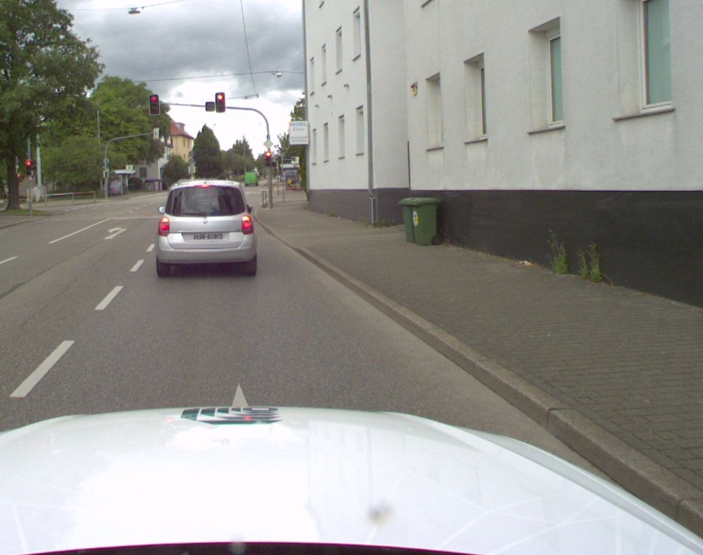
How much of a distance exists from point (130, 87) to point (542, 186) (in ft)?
237

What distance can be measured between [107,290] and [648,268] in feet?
21.7

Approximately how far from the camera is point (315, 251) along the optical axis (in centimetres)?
1190

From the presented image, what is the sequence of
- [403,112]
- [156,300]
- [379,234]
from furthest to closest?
[403,112] > [379,234] > [156,300]

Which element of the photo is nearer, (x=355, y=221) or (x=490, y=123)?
(x=490, y=123)

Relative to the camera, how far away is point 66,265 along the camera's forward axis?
10.4 m

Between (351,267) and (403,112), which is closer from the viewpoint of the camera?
(351,267)

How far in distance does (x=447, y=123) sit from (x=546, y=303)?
5.92 m

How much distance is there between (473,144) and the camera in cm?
1105

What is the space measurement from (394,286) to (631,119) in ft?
10.8

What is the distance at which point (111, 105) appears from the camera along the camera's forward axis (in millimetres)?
66228

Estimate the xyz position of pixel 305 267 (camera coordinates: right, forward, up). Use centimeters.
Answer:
(-86, 1059, 18)

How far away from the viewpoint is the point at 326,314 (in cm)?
695

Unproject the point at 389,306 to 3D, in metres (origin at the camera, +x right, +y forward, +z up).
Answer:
(0.36, 7.06, -0.29)

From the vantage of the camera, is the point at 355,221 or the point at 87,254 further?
the point at 355,221

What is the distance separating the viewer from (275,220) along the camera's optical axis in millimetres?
20958

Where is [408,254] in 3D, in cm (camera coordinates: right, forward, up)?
(91, 1103, 44)

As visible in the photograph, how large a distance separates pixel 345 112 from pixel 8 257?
1173cm

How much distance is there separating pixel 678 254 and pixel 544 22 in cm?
373

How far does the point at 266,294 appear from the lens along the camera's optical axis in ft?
26.2

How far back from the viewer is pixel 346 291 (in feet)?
27.7

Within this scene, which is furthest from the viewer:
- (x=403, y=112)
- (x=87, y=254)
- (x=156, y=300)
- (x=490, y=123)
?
(x=403, y=112)

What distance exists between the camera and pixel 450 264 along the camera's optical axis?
32.6ft
